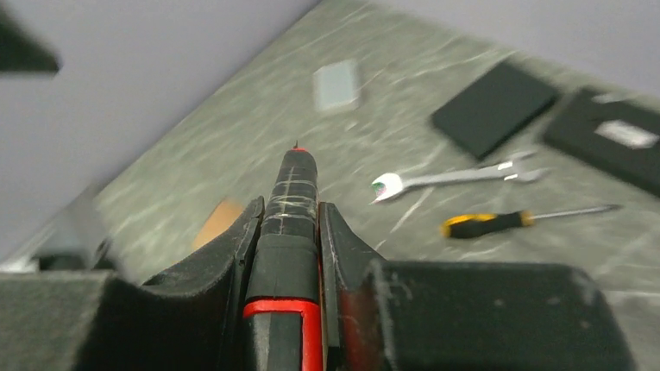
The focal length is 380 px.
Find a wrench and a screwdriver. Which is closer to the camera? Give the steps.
Wrench: pixel (389, 185), depth ≈ 54.7 cm
Screwdriver: pixel (468, 226), depth ≈ 45.7 cm
Comparison: 45.7 < 54.7
Closer: screwdriver
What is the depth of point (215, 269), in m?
0.080
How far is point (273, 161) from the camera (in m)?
0.650
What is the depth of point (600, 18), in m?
0.484
